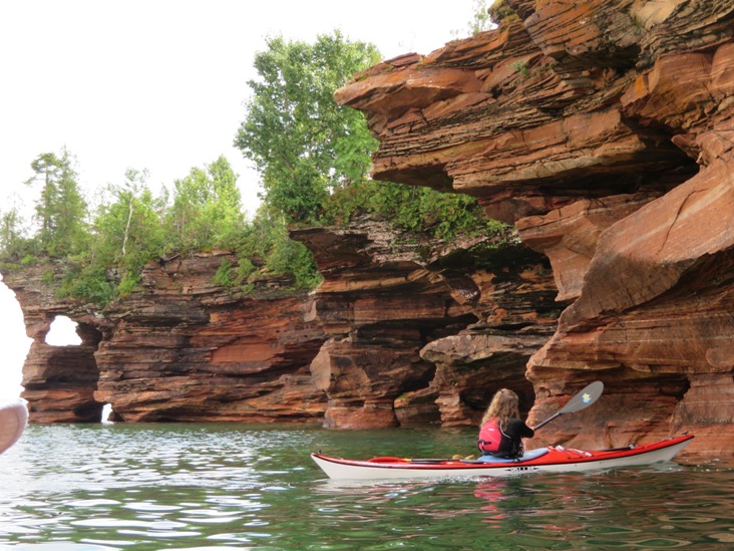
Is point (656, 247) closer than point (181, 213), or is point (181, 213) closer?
point (656, 247)

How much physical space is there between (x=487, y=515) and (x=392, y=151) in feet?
43.3

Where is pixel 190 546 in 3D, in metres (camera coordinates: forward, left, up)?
(7.34, 1.63, -2.50)

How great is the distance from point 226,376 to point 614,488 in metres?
32.8

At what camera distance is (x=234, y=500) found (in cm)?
1075

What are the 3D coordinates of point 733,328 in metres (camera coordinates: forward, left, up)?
(13.93, -6.41, -0.93)

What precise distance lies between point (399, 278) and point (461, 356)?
5.45m

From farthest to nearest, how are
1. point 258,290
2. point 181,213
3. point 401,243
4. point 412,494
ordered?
point 181,213 → point 258,290 → point 401,243 → point 412,494

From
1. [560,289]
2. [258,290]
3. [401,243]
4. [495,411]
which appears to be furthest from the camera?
[258,290]

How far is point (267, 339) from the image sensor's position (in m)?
41.5

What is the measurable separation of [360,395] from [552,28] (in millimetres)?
20401

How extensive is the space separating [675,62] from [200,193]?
5588cm

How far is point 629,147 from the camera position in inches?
644

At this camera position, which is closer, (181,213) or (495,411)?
(495,411)

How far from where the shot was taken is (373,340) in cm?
3342

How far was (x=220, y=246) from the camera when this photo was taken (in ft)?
142

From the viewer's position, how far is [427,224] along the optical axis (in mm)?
27883

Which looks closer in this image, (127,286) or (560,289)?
(560,289)

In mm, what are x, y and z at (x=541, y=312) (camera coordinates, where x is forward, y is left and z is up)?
(25221, -5536, -1174)

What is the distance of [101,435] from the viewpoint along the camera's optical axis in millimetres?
30833

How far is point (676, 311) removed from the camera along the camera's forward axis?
48.2ft

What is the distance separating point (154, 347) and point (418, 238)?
20.2 meters

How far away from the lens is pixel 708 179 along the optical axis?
13.2m
